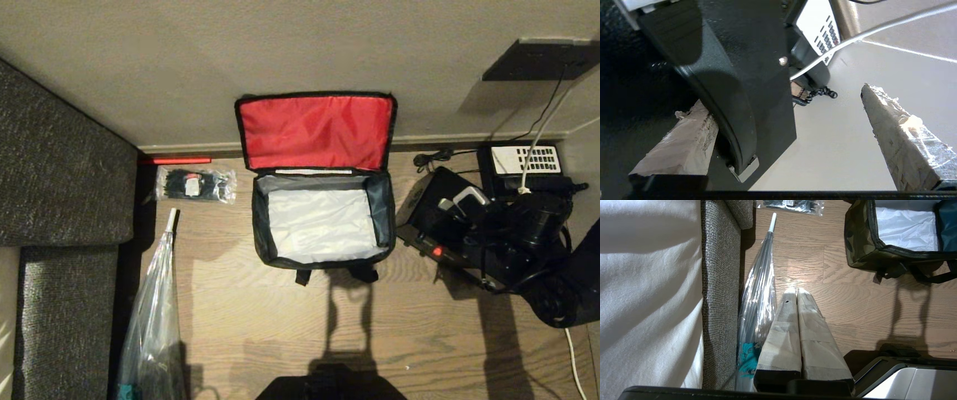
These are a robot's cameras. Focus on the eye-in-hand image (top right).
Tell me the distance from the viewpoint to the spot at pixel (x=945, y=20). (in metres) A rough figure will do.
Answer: It's about 0.26 metres away.
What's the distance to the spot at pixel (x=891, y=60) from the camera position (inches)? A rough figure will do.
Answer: It's 16 inches away.
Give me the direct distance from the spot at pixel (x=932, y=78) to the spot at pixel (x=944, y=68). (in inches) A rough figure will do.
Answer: Estimated: 1 inch.
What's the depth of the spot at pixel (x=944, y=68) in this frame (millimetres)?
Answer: Roughly 346 millimetres from the viewpoint.
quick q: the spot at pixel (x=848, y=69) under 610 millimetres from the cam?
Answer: yes
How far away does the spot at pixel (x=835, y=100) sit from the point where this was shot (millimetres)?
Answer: Maybe 444 millimetres.
